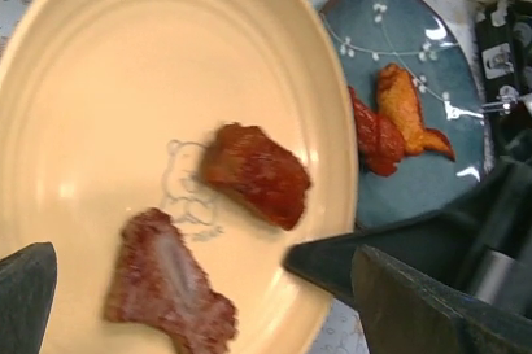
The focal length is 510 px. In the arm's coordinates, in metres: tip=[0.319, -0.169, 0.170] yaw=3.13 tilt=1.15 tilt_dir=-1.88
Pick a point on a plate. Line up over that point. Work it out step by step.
Plate: at (171, 35)
Spot straight below the gripper: (118, 266)
Offset right in the image ≈ 0.014 m
Offset up in the image ≈ 0.096 m
Image right, in the arm's axes = (cos(yaw), sin(yaw)) = (cos(3.13), sin(3.13)) = (-1.000, 0.012)
Image up, in the arm's axes = (-sin(yaw), cos(yaw)) = (-0.012, -1.000)
Move = offset right × image right + offset up × image up = 0.014 × (-1.000, 0.012) + 0.096 × (-0.012, -1.000) = (-0.015, -0.096) m
Target = tip + move = (0.319, -0.169) + (-0.015, -0.096) = (0.304, -0.265) m
Distance to move = √((-0.015)² + (-0.096)²) = 0.097 m
Lined up before the move (within 0.02 m)? 0.097 ≥ 0.02, so no
